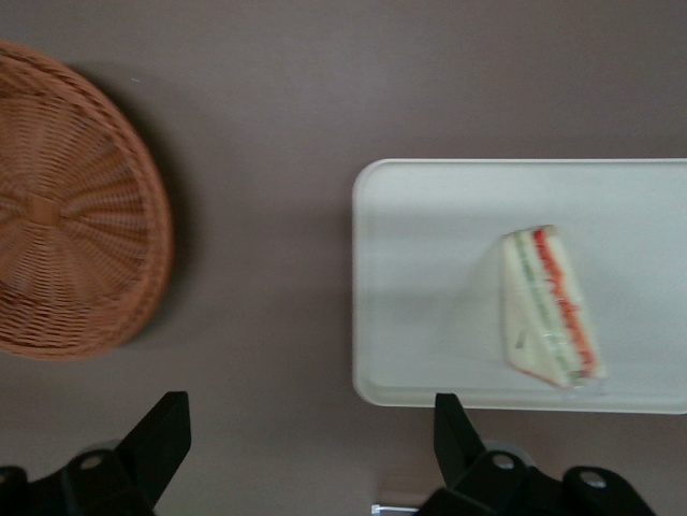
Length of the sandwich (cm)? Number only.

14.8

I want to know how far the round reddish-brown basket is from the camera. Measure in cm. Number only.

41.8

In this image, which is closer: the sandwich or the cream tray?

sandwich

